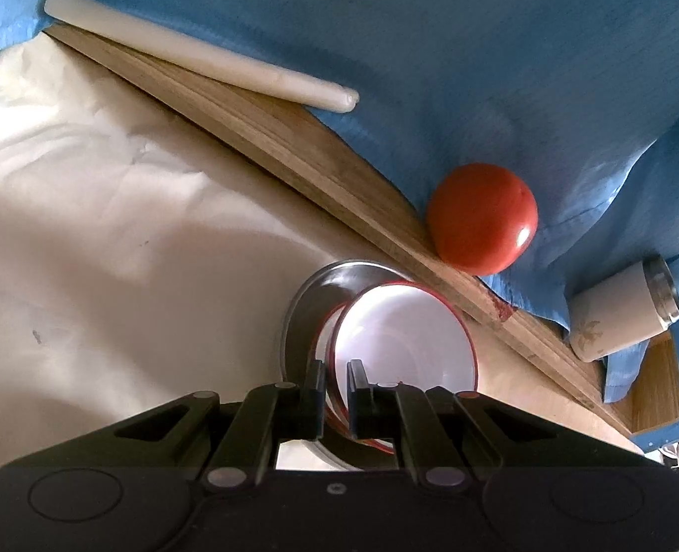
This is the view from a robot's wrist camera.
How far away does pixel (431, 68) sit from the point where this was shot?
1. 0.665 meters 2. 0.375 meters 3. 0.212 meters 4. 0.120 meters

3. 0.212 meters

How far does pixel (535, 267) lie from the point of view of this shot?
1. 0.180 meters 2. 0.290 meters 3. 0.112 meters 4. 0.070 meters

2. 0.290 meters

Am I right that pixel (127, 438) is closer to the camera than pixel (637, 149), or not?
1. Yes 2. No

1. Yes

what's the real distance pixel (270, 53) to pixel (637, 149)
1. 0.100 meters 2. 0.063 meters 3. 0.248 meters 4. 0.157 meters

3. 0.248 meters

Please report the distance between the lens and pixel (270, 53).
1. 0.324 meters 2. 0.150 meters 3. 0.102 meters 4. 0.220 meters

4. 0.220 meters

